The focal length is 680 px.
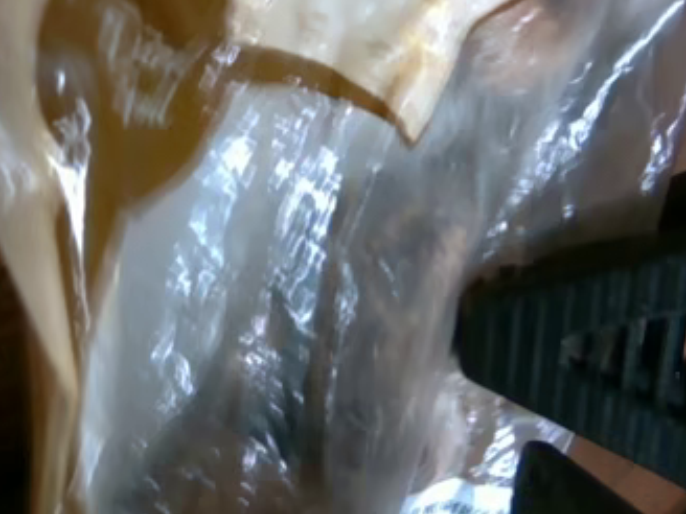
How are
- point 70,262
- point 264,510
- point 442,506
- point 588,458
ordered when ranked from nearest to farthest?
point 70,262, point 264,510, point 442,506, point 588,458

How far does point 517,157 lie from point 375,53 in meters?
0.034

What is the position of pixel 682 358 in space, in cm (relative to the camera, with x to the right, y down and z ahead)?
(5.0, 1.5, 10.7)

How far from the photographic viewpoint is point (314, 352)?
0.104 metres

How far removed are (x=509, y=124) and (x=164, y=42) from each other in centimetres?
6.2

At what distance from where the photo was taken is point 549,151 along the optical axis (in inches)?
4.71

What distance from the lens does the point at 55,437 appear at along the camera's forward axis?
8.2cm

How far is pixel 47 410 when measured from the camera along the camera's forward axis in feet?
0.270

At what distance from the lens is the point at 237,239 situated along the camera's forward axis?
91mm

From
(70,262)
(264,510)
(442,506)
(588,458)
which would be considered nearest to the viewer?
(70,262)

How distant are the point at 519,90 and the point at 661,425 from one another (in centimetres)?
5.6

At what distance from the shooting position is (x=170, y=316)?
0.087 meters

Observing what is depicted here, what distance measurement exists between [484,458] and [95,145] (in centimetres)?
9.5

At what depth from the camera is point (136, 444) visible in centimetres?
8.9

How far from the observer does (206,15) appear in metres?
0.079

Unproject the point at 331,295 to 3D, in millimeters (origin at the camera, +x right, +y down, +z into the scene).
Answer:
(-2, 6, 104)

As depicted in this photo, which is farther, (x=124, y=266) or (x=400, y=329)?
(x=400, y=329)

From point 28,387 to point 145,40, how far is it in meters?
0.048

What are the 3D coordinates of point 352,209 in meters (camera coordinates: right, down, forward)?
(0.001, -0.007, 0.102)

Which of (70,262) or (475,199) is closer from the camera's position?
(70,262)

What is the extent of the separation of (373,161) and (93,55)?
0.045 m

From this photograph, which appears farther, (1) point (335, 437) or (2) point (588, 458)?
(2) point (588, 458)

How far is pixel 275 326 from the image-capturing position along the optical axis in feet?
0.326
